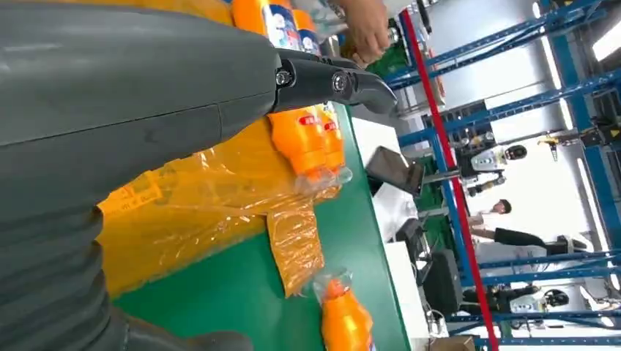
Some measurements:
the point at column 233, row 19 camera distance (millimetres) = 444
viewer distance to the point at column 150, row 178 (millimetres) = 290
straight-line distance the point at column 233, row 19 to the point at column 150, row 178 (millimetres) = 277
